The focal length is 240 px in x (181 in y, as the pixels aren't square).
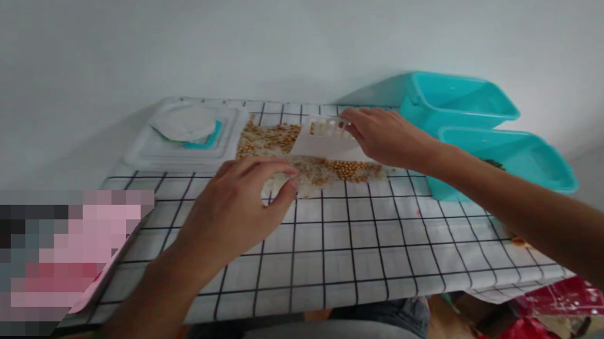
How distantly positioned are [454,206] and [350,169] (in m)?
0.185

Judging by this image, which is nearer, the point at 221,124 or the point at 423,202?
the point at 423,202

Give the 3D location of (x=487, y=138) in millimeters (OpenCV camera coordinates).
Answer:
(331, -73, 376)

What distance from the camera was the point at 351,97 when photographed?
0.495 metres

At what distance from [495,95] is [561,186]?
9.50 inches

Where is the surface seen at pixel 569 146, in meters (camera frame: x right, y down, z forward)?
(0.845, -0.094, 0.611)

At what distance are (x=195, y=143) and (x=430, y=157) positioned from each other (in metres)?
0.362

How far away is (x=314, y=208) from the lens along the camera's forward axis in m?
0.365

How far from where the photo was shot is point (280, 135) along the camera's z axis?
0.429m

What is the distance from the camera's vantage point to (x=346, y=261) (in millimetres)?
317

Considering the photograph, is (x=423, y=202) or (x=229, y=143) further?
(x=229, y=143)

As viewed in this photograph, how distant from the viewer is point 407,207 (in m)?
0.358

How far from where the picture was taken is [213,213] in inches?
8.95

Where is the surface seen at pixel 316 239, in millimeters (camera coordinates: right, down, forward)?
(22, 123, 336)

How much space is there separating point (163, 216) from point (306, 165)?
20.2cm

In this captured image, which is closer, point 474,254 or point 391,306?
point 474,254

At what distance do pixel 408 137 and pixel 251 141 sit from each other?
265mm

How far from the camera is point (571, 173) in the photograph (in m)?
0.275

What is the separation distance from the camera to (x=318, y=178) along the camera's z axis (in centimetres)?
38.9

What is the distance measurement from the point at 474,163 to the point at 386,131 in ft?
0.320

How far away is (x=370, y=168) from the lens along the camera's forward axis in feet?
1.294
